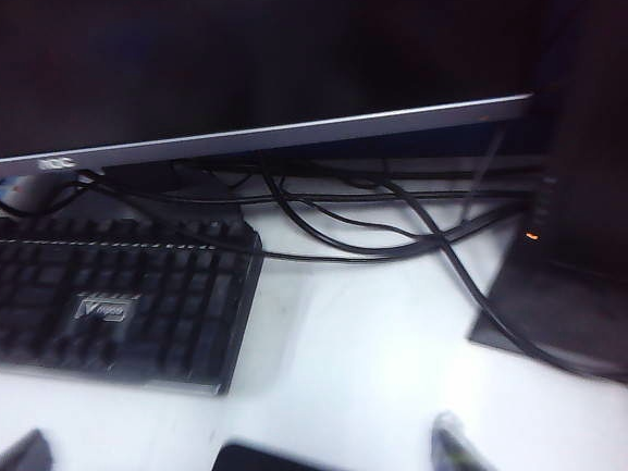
So is the black keyboard near (83, 309) left of the fingers, or right of them?
[1] left
[2] right
Answer: [1] left
How far must the jaws travel forward to reach the level of the black keyboard near (83, 309)?
[1] 416 mm
[2] 241 mm
Answer: [2] 241 mm
